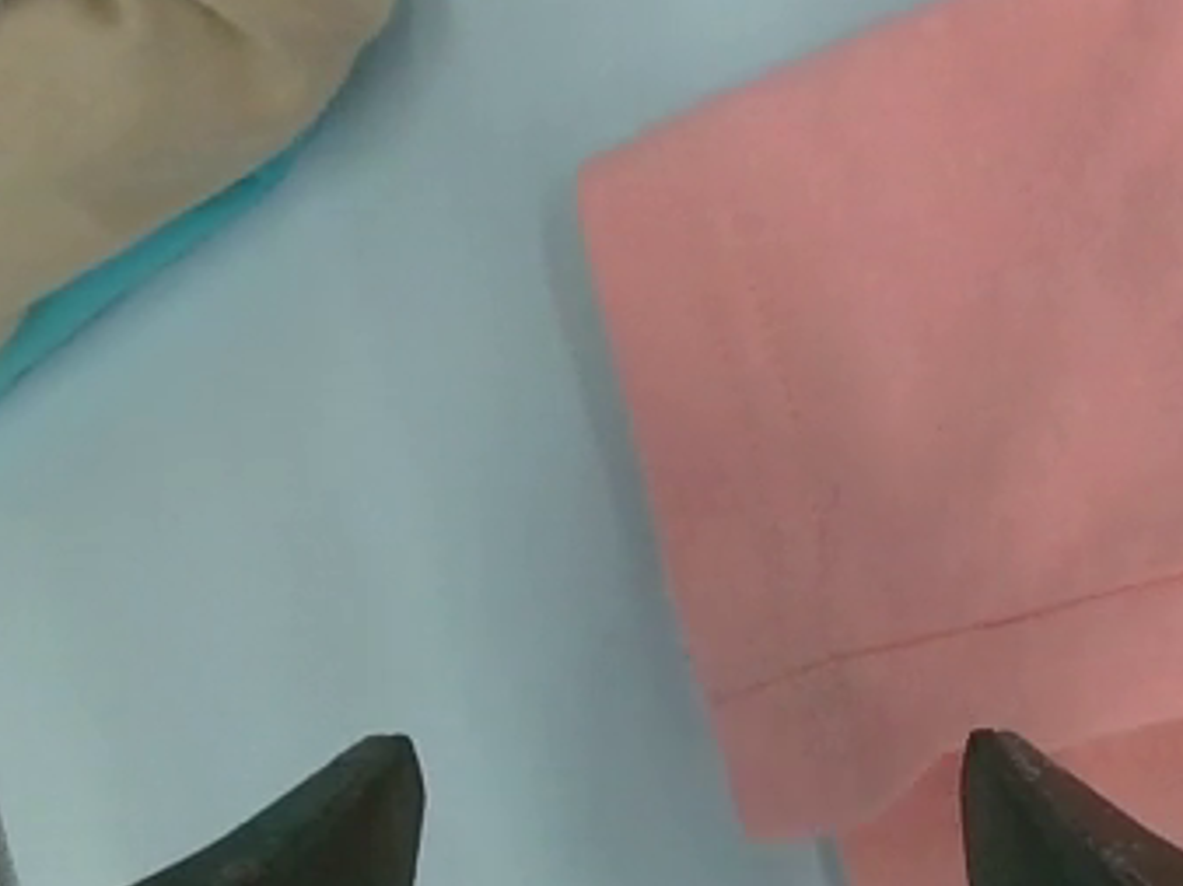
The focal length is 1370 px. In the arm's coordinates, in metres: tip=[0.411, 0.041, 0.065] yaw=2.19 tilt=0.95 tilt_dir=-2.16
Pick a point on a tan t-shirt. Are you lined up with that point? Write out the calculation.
Tan t-shirt: at (26, 180)
Where the gripper would land, going straight down: (852, 726)
Gap right in the image ≈ -0.103 m
Gap up in the image ≈ 0.078 m
Image right, in the arm's axes = (cos(yaw), sin(yaw)) = (cos(2.19), sin(2.19)) = (-0.580, 0.814)
Image up, in the arm's axes = (-sin(yaw), cos(yaw)) = (-0.814, -0.580)
Move = gap right × image right + gap up × image up = -0.103 × (-0.580, 0.814) + 0.078 × (-0.814, -0.580) = (-0.004, -0.129) m
Target = tip + move = (0.411, 0.041) + (-0.004, -0.129) = (0.407, -0.088) m
Distance to move = √((-0.004)² + (-0.129)²) = 0.129 m
Lined up (within 0.02 m)? 0.129 ≥ 0.02, so no
